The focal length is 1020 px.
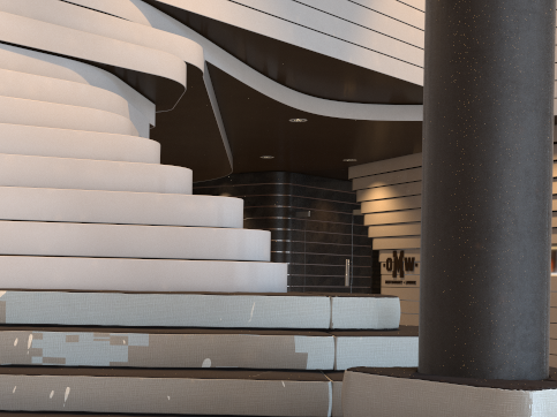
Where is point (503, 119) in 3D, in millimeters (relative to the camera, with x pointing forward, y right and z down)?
(3009, 631, -249)

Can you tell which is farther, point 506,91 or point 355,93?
point 355,93

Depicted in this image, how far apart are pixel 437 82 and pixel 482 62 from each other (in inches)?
5.7

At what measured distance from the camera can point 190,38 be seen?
7788 millimetres

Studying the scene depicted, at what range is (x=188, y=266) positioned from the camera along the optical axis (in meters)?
5.24

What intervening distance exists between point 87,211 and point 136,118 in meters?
1.91

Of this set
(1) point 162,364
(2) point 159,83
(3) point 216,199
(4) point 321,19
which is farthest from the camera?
(4) point 321,19

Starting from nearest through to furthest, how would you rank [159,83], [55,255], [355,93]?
[55,255] < [159,83] < [355,93]

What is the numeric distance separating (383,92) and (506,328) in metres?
7.73

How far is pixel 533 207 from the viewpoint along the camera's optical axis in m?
3.02

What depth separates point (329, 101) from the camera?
1087cm

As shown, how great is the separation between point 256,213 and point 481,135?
43.8 feet

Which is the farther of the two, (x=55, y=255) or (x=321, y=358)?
(x=55, y=255)

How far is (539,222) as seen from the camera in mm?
3034

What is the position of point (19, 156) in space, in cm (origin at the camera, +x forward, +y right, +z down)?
(526, -136, -28)

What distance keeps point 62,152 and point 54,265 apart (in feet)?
2.70

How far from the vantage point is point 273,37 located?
26.8 ft

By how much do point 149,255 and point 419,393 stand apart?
2.65m

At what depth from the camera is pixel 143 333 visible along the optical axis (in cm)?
465

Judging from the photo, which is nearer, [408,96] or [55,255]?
[55,255]

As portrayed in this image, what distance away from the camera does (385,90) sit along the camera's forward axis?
1041 cm

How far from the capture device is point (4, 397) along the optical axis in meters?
4.29

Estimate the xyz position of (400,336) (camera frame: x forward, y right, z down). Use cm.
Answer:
(489, 57, 61)
